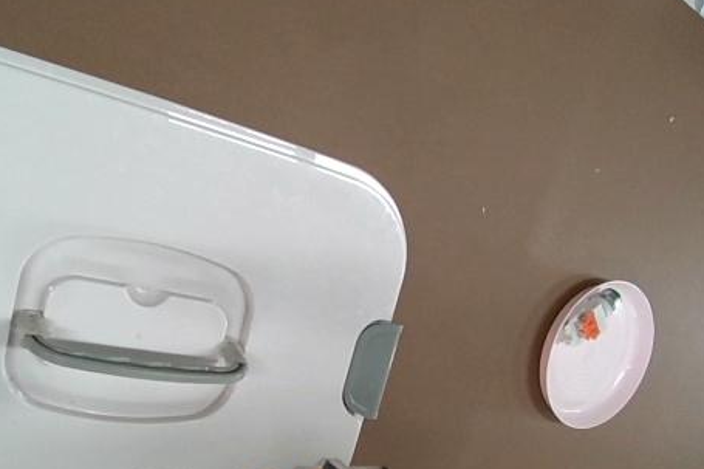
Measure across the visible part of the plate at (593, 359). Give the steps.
Real size ≈ 18.2 cm
Edge pixels: (572, 427), (620, 281)
Size in pixels = sqrt((620 - 572)^2 + (427 - 281)^2) = 154 px
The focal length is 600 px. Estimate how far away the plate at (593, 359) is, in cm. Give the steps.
Distance = focal length * real size / size in pixels = 600 * 18.2 / 154 = 70.9 cm
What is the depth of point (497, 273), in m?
0.625
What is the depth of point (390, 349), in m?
0.386
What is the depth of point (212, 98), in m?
0.456
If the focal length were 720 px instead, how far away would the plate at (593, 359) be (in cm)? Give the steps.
Distance = focal length * real size / size in pixels = 720 * 18.2 / 154 = 85.1 cm
